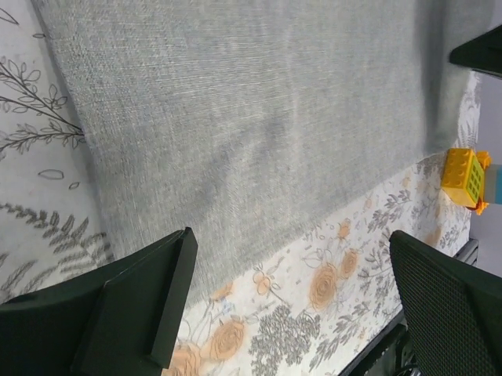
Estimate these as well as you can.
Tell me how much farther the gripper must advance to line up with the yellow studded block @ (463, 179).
24.5 centimeters
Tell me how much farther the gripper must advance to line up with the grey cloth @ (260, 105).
9.9 centimeters
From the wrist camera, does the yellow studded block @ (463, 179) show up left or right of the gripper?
right
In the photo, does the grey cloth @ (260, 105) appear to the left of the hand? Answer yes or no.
yes
